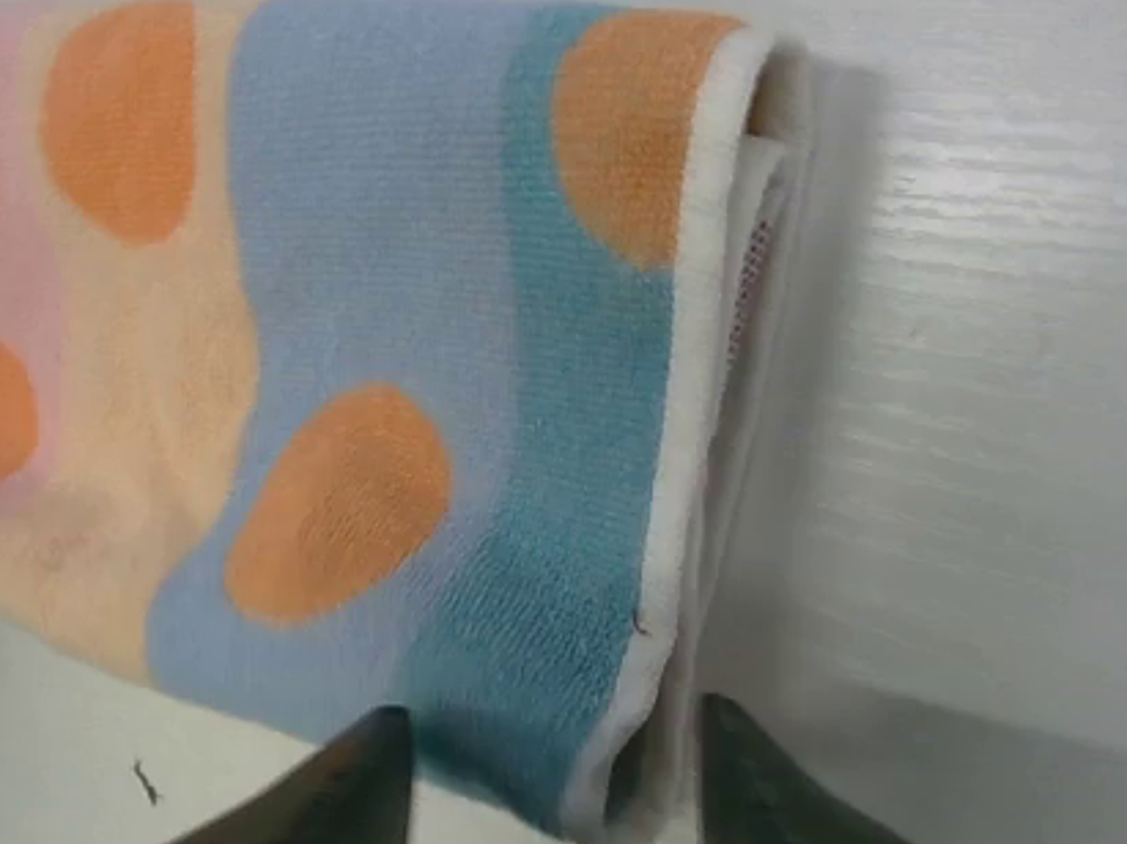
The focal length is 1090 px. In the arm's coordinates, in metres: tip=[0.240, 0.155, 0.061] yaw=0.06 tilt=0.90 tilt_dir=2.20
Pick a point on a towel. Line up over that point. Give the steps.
Towel: at (303, 332)
Where the gripper would land: (554, 725)
Offset right in the picture ≈ -0.058 m
Offset up in the picture ≈ 0.057 m
Picture right, in the arm's axes = (cos(yaw), sin(yaw)) = (cos(0.06), sin(0.06)) = (0.998, 0.060)
Picture up, in the arm's axes = (-sin(yaw), cos(yaw)) = (-0.060, 0.998)
Move = offset right × picture right + offset up × picture up = -0.058 × (0.998, 0.060) + 0.057 × (-0.060, 0.998) = (-0.061, 0.053) m
Goal = tip + move = (0.240, 0.155) + (-0.061, 0.053) = (0.179, 0.208) m
Length of the move = √((-0.061)² + 0.053²) = 0.081 m
Lined up before moving (within 0.02 m)? 0.081 ≥ 0.02, so no
